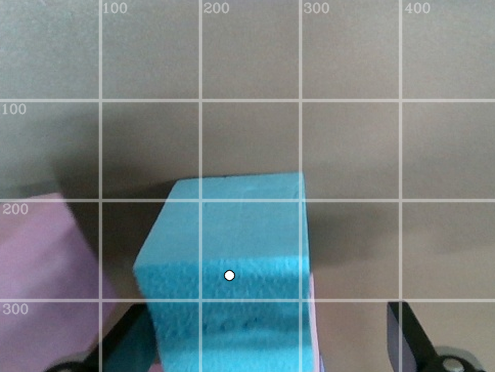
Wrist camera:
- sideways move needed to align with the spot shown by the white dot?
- Left 1.3 cm.
